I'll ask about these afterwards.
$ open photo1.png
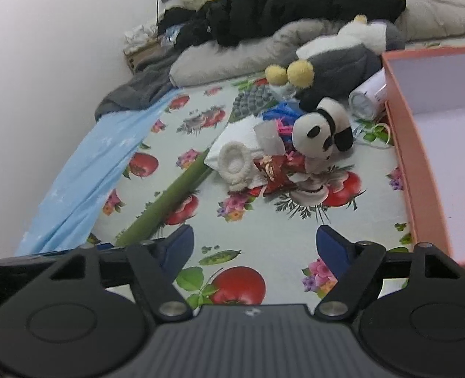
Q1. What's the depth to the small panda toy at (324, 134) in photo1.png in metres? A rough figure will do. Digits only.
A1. 0.33

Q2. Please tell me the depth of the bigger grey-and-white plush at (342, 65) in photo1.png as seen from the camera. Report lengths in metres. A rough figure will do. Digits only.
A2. 0.41

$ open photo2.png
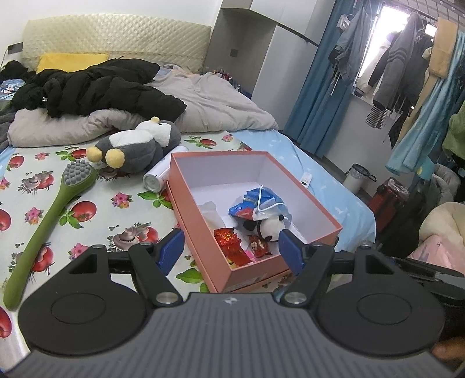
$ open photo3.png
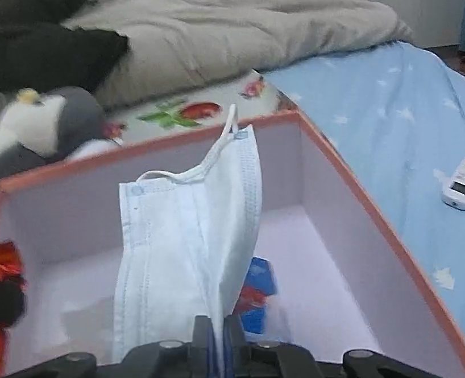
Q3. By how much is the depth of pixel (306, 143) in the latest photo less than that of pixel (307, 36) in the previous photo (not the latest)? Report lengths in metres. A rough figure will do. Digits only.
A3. 1.47

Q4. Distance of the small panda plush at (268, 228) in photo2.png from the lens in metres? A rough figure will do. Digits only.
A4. 0.46

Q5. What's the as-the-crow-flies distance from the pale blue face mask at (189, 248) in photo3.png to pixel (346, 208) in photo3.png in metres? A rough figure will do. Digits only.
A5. 0.18

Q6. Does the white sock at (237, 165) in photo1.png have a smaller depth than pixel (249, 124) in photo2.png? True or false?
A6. true

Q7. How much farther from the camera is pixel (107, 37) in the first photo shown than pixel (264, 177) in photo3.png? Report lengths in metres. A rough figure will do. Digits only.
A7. 1.12

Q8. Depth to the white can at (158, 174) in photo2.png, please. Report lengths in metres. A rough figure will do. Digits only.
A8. 0.55

